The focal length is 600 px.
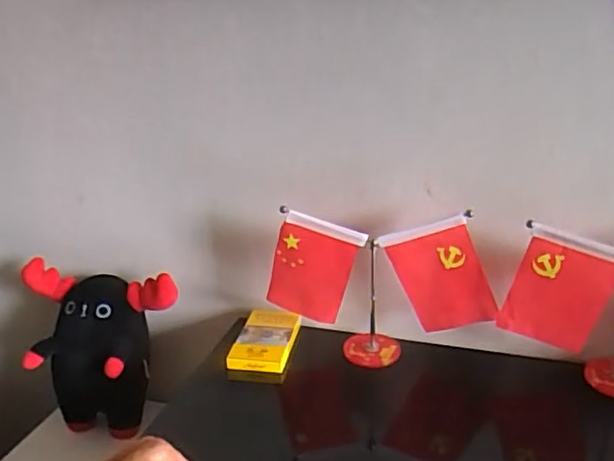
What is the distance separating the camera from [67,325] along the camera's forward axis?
0.68 m

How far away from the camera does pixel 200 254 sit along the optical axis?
2.264 ft

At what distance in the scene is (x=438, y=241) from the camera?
55.8cm

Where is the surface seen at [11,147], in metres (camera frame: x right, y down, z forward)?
(-0.355, -0.099, 0.714)

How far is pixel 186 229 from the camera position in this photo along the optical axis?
68.6cm

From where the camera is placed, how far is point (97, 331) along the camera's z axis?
67.2 cm

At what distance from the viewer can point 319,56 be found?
577mm

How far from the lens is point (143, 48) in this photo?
0.62 metres

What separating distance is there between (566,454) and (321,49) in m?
0.48

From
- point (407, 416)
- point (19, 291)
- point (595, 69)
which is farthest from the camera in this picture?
point (19, 291)

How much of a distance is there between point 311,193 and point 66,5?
0.33 metres

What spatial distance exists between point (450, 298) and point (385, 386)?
13.2cm

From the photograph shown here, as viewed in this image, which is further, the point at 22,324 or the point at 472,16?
the point at 22,324

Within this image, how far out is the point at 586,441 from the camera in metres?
0.60

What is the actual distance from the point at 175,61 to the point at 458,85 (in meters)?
0.28

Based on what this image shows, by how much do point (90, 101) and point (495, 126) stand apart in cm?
43.1

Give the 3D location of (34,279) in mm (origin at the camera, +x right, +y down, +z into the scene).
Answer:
(-324, 59, 707)

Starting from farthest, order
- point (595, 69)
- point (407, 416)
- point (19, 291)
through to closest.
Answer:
1. point (19, 291)
2. point (407, 416)
3. point (595, 69)

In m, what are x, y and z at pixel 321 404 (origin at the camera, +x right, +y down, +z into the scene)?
(0.016, 0.192, 0.656)

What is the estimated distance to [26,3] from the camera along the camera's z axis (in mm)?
656

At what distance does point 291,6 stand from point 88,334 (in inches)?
16.38

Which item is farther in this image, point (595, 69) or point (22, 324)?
point (22, 324)

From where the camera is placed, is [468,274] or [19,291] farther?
[19,291]
